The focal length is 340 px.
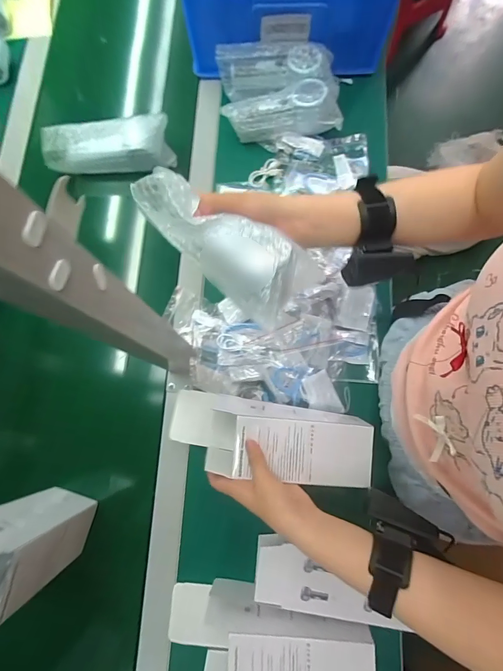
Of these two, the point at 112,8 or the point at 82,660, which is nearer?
the point at 82,660

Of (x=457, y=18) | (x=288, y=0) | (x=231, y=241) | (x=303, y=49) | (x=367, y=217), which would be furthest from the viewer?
(x=457, y=18)

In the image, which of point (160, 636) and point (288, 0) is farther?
point (160, 636)

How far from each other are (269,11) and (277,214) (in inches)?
16.66

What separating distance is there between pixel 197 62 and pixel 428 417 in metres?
0.671

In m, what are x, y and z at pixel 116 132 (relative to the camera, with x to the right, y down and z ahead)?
(-0.219, -0.329, 0.560)

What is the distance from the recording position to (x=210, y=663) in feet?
1.414

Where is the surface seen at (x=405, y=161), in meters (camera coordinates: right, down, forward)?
(0.905, -1.023, 2.023)

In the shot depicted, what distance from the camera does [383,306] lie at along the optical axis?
1.710 feet

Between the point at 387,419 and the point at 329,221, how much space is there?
24.1cm

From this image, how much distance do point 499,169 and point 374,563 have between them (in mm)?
369

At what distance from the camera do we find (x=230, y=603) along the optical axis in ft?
1.408

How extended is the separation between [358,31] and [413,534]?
0.784 m

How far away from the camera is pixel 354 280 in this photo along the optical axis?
1.168 ft

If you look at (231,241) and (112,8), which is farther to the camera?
(112,8)

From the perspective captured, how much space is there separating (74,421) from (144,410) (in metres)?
0.149

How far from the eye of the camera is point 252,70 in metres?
0.576

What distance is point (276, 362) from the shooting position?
48.7 centimetres

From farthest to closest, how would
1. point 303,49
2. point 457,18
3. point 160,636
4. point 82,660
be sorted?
point 457,18 > point 160,636 > point 82,660 > point 303,49

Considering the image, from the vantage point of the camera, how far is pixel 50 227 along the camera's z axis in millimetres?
173

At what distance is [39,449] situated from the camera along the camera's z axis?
0.669 m

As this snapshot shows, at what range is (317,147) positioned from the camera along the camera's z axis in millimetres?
582

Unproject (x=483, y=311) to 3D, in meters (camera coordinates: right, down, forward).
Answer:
(0.148, -0.015, 0.220)
